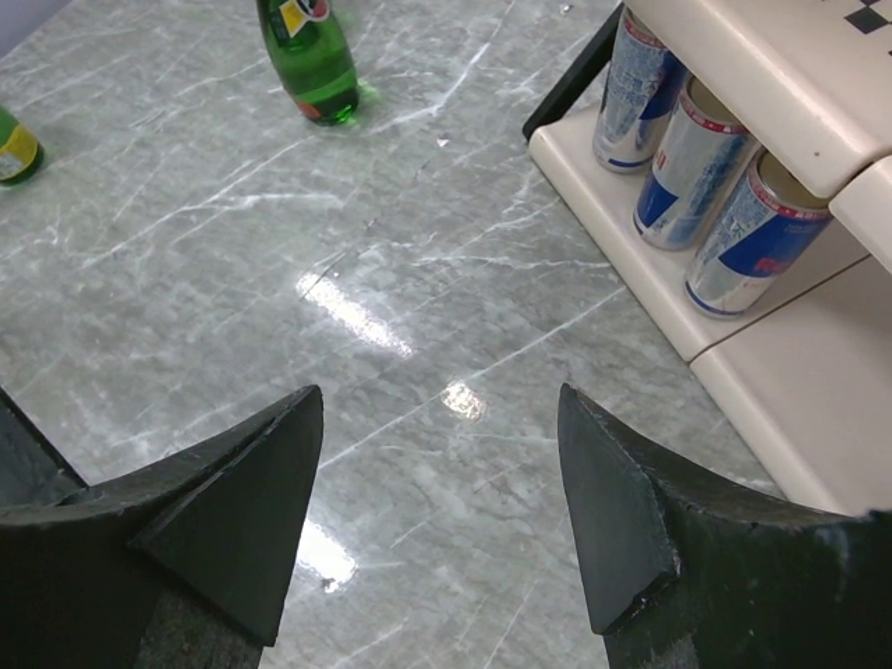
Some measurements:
Prompt: To put the green bottle at [304, 41] at the image centre by turning the camera, should the camera turn right or left?
Response: left

Prompt: If the image were flipped top to bottom before planning, on which side, right or left, would the green bottle at [304, 41] appear?
Response: left

